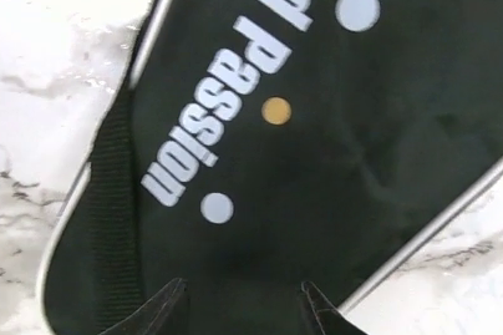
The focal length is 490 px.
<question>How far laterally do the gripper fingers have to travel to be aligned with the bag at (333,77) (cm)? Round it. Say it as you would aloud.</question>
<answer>Right three centimetres</answer>
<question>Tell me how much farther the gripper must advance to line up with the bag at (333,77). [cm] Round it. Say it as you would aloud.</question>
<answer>Six centimetres</answer>
